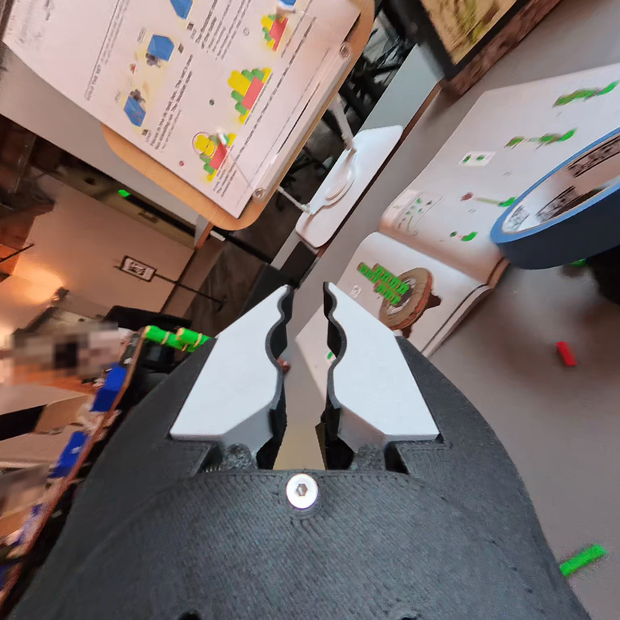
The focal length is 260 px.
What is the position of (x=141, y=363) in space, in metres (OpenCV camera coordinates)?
(-1.356, 0.432, 2.091)

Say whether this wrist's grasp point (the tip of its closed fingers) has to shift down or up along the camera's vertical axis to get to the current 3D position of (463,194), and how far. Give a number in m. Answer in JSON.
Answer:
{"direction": "up", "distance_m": 0.104}

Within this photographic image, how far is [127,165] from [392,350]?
15.082 ft

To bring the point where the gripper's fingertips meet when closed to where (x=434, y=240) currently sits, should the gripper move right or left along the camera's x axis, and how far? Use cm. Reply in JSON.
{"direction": "right", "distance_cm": 12.8}

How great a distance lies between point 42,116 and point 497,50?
15.640 feet

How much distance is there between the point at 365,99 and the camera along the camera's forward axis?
208.8cm

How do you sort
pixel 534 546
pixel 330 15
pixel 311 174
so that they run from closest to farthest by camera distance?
pixel 534 546 < pixel 330 15 < pixel 311 174

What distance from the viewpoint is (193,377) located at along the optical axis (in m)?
0.079

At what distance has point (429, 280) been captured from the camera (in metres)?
0.251

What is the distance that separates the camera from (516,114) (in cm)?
26.0

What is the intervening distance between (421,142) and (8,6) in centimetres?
448.5

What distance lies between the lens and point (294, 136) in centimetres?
33.7

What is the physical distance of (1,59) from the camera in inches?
106.07

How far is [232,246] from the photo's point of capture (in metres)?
4.111

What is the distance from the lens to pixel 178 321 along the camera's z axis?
276.6 cm

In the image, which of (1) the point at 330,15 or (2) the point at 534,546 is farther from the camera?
(1) the point at 330,15

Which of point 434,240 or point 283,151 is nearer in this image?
point 434,240

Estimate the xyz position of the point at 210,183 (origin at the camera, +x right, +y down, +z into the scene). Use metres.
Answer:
(-0.141, -0.180, 0.369)

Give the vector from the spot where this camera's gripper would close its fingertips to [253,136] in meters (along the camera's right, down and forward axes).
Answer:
(-0.075, -0.218, 0.196)

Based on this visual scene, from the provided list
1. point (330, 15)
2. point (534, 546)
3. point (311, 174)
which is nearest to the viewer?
point (534, 546)

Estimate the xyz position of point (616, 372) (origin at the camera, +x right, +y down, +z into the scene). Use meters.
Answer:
(0.171, 0.035, 0.145)

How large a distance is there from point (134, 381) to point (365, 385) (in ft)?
7.939

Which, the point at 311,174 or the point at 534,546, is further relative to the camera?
the point at 311,174

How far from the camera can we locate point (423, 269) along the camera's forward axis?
10.30 inches

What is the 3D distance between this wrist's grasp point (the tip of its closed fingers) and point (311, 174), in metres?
2.803

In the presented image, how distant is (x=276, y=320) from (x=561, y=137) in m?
0.293

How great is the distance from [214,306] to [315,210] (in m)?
3.230
